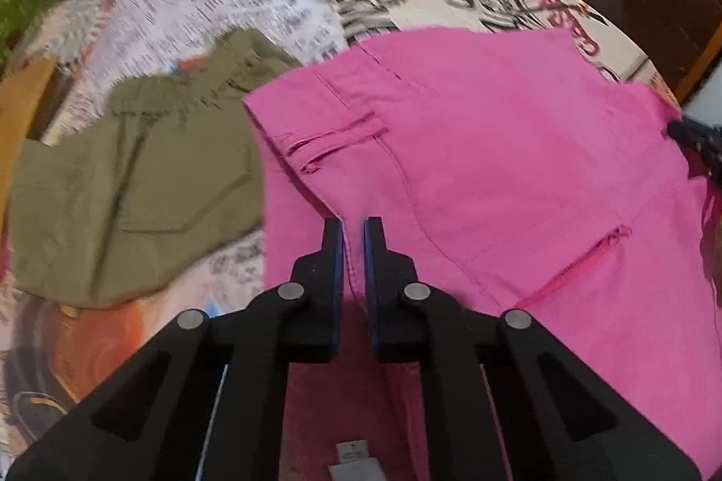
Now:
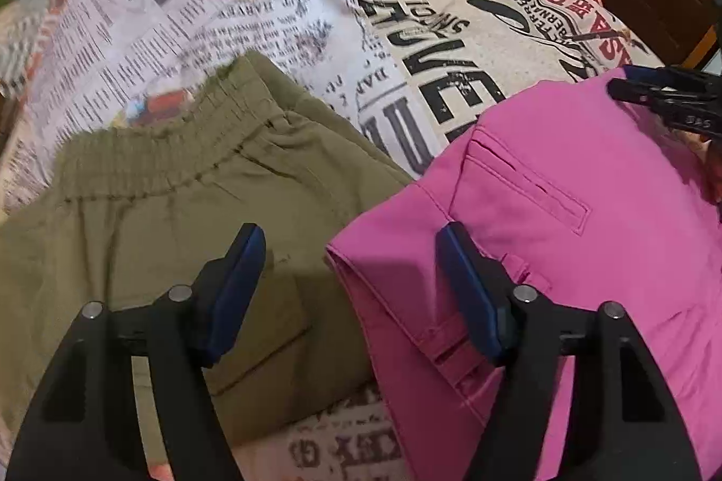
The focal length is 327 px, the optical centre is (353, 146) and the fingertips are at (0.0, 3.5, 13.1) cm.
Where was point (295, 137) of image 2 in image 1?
[259, 67]
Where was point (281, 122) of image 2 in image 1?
[255, 61]
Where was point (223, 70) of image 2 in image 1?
[226, 35]
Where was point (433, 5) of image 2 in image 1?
out of view
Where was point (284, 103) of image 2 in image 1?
[261, 53]
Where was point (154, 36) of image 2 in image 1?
[186, 20]
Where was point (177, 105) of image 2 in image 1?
[199, 64]
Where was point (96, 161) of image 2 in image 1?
[136, 91]
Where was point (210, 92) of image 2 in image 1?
[217, 50]
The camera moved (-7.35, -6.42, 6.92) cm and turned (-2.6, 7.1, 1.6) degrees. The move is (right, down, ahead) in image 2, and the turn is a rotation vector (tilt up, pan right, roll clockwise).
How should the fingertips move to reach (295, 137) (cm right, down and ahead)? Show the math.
Same point in image 1: (259, 67)
Lens distortion: too large to triangulate
Estimated depth ≈ 16.0 cm
Right of the camera = (x - centre x) * depth / focal length = (295 - 353) * 16.0 / 327 = -2.8 cm
Down from the camera = (y - centre y) * depth / focal length = (137 - 146) * 16.0 / 327 = -0.4 cm
Offset = (right, down, depth) - fingertips = (-2.8, -0.4, 16.0) - (0.0, 3.5, 13.1) = (-2.8, -3.9, 2.9) cm
Between the fingers? no
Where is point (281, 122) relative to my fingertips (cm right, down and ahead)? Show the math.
Same point in image 1: (255, 61)
Lens distortion: too large to triangulate
Estimated depth ≈ 16.5 cm
Right of the camera = (x - centre x) * depth / focal length = (281 - 353) * 16.5 / 327 = -3.6 cm
Down from the camera = (y - centre y) * depth / focal length = (122 - 146) * 16.5 / 327 = -1.2 cm
Offset = (right, down, depth) - fingertips = (-3.6, -1.2, 16.5) - (0.0, 3.5, 13.1) = (-3.6, -4.7, 3.4) cm
Between the fingers? no
